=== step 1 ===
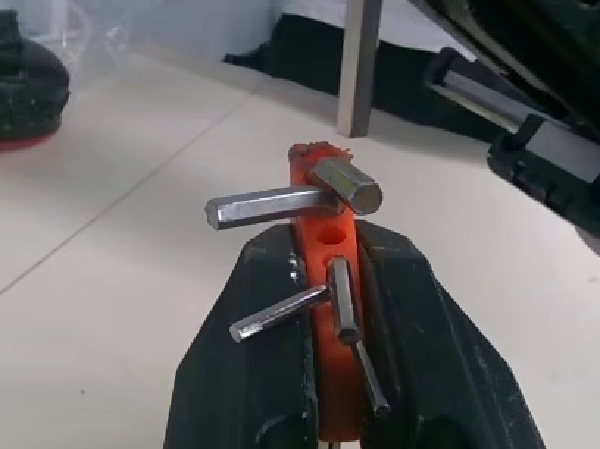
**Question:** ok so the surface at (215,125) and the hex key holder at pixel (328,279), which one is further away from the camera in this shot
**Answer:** That's the surface at (215,125).

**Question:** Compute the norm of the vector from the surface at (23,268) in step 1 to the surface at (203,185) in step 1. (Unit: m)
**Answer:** Looks like 0.155 m.

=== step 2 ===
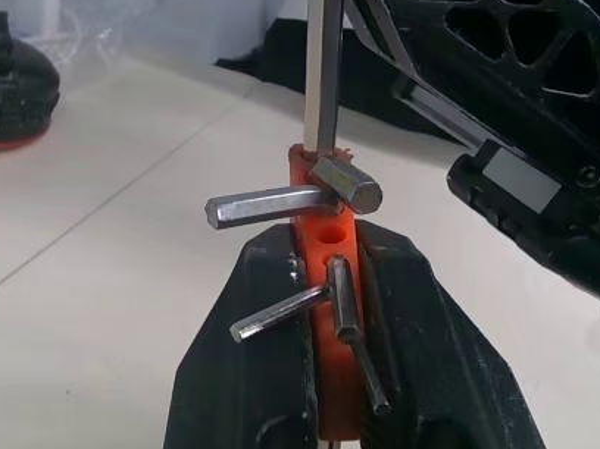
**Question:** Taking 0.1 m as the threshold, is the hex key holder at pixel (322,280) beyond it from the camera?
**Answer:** No.

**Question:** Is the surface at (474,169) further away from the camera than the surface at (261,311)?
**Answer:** Yes.

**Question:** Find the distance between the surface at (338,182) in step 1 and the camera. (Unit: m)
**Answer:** Estimated at 0.081 m.

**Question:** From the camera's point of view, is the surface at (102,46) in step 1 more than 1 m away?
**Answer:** No.

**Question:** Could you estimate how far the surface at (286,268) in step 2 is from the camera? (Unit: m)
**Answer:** 0.077 m from the camera.

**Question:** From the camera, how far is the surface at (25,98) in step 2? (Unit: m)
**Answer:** The camera is 0.403 m from the surface at (25,98) in step 2.

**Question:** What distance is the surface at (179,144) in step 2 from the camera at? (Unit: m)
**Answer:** Estimated at 0.488 m.

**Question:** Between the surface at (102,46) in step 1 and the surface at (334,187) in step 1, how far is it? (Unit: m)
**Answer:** 0.535 m or so.

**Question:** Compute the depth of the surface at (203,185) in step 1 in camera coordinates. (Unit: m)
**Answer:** Approximately 0.433 m.

